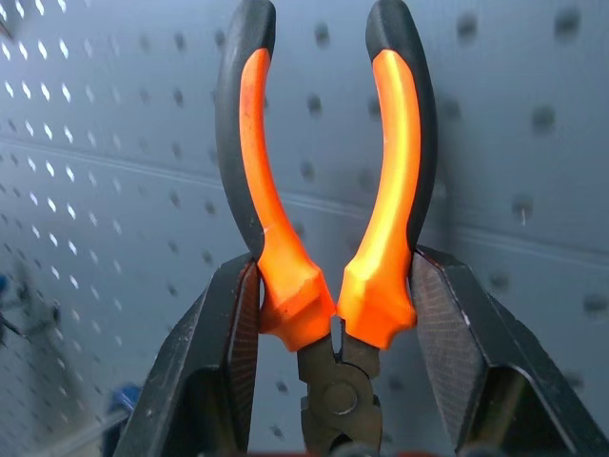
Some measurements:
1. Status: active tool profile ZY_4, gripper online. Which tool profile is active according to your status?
ZY_4
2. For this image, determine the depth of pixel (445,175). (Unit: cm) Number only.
12.6
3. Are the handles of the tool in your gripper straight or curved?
Curved
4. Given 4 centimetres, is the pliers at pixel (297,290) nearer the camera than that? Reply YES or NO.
NO
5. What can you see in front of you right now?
A hand tool with two-tone handles is between my gripper's fingers, in front of a grey panel full of holes.
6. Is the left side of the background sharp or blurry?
Blurry
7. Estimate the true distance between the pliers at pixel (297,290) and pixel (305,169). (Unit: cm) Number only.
7.6
